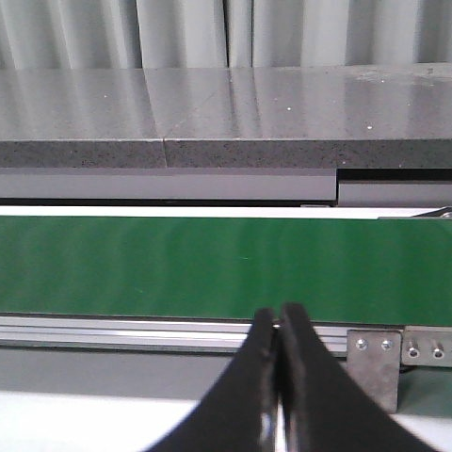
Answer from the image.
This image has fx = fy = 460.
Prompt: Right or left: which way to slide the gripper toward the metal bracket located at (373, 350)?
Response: Right

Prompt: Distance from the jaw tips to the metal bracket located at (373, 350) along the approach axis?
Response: 14.8 cm

